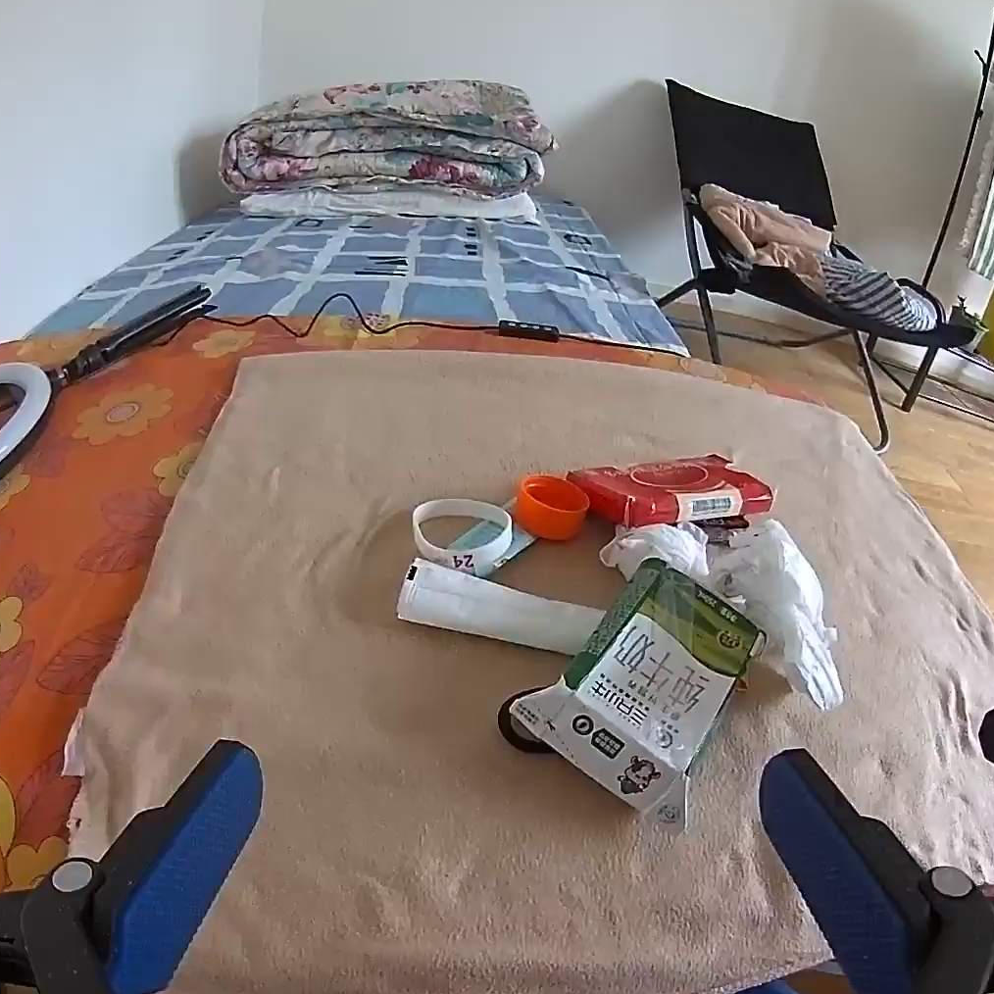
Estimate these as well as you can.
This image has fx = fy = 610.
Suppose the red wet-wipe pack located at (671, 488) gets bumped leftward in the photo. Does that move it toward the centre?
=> yes
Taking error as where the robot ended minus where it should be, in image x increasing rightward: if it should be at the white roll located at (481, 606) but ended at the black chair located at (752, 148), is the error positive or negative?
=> positive
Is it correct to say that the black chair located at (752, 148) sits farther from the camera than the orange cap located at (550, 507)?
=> yes
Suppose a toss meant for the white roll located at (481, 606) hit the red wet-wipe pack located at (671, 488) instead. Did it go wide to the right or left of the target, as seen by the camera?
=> right
